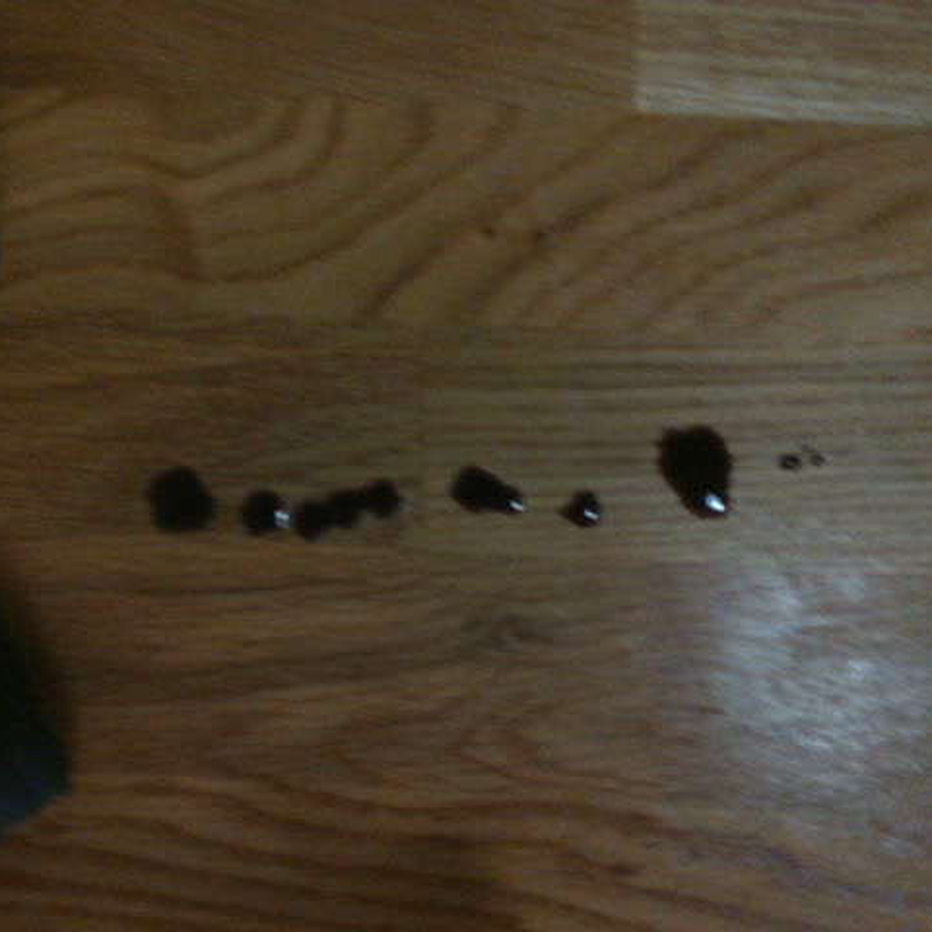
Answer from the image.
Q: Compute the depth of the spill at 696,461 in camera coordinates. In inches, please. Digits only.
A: 11
